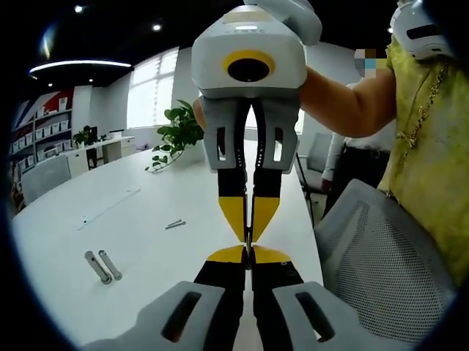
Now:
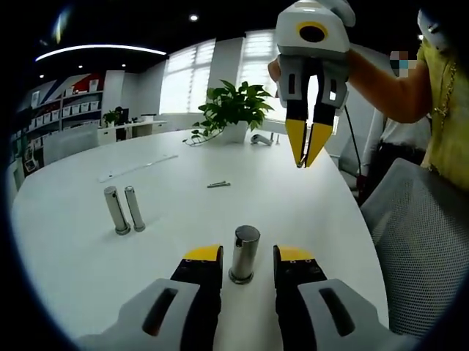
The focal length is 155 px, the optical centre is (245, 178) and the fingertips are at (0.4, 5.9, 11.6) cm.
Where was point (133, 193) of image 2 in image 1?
[106, 255]
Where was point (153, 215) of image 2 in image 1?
[126, 263]
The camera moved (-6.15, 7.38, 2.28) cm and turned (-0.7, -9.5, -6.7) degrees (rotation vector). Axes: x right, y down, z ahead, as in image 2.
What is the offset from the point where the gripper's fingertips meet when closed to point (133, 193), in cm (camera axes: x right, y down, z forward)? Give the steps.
In image 1: (106, 255)
Lens distortion: too large to triangulate
Depth by eye ≈ 15.3 cm
Right of the camera ≈ -13.7 cm
Down from the camera ≈ 1.8 cm
From the fingertips = (right, down, depth) - fingertips = (-13.7, 1.8, 15.3) - (0.4, 5.9, 11.6) = (-14.1, -4.1, 3.7) cm
Would closing now pinch that exact spot? no
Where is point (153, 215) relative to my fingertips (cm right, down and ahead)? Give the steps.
In image 1: (126, 263)
Lens distortion: too large to triangulate
Depth by eye ≈ 20.6 cm
Right of the camera ≈ -14.4 cm
Down from the camera ≈ 5.8 cm
From the fingertips = (right, down, depth) - fingertips = (-14.4, 5.8, 20.6) - (0.4, 5.9, 11.6) = (-14.8, -0.1, 9.0) cm
Would closing now pinch that exact spot? no
